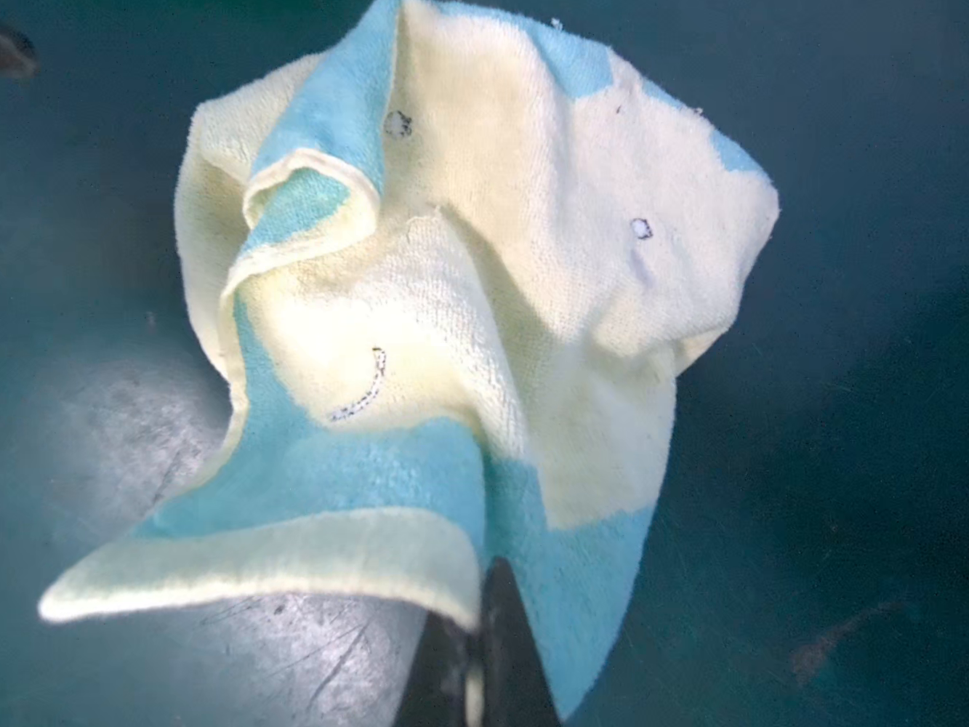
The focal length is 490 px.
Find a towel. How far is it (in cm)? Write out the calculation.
Location: (475, 229)
Endpoints: (184, 283), (669, 437)
Size in the image = √((669 − 184)² + (437 − 283)²) = 509 px
Physical size ≈ 17.4 cm
Depth = focal length × physical size / size in the image = 490 × 17.4 / 509 = 16.8 cm
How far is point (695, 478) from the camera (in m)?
0.208
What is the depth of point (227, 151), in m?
0.170
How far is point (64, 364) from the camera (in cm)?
21.5
